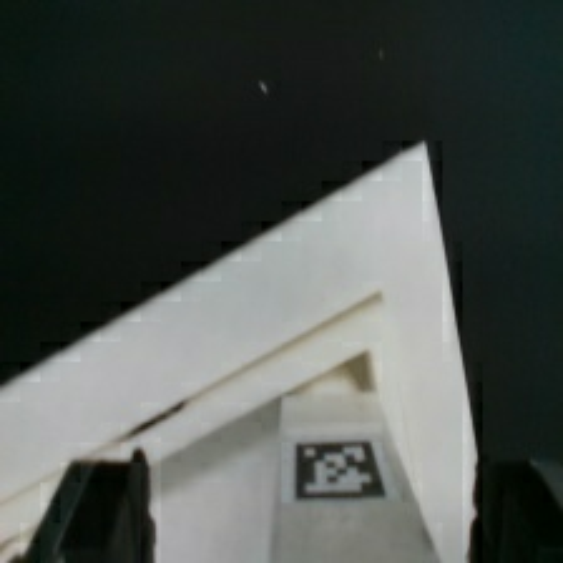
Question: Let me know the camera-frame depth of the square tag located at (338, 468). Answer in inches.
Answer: About 4 in from the camera.

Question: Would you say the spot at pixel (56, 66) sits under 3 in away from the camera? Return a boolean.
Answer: false

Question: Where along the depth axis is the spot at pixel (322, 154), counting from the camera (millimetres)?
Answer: Depth: 150 mm.

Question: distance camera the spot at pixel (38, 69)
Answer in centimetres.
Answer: It's 15 cm away.

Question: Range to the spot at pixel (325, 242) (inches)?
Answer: Estimated at 5 in.

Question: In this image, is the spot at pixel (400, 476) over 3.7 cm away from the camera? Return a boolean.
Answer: true

